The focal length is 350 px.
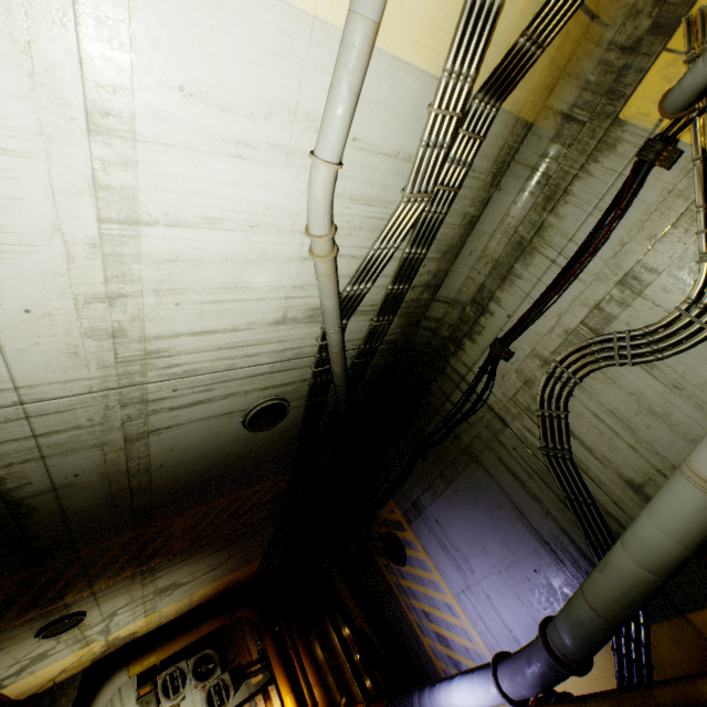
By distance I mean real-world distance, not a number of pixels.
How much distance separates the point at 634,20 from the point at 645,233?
7.64 feet

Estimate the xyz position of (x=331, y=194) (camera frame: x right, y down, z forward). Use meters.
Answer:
(-0.21, -1.55, 3.46)

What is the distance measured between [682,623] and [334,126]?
692 centimetres

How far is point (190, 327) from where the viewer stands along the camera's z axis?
398cm

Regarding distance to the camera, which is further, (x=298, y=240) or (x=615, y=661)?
(x=615, y=661)

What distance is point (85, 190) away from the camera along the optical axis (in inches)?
104

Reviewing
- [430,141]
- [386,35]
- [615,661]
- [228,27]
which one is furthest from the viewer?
[615,661]

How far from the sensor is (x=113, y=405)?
13.7 feet

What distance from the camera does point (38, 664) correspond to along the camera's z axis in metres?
8.38

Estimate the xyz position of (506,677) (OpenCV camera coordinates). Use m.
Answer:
(2.23, 4.73, 5.16)

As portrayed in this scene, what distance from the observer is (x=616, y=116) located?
4.21 meters

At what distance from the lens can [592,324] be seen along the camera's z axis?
4.71 m

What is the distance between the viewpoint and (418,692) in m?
7.08

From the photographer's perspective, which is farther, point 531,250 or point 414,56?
point 531,250

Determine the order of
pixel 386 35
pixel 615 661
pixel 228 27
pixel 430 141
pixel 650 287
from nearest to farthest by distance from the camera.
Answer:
pixel 228 27, pixel 386 35, pixel 430 141, pixel 650 287, pixel 615 661

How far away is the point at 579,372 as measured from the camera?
4859 millimetres

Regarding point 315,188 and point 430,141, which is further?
point 430,141

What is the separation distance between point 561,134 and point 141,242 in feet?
17.1

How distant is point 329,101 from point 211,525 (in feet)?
27.6

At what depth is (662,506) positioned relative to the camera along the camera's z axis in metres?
3.43

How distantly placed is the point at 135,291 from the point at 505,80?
4401mm

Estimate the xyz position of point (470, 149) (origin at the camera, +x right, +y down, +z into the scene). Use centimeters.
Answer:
(137, -239, 415)

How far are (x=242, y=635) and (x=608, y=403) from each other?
1373cm
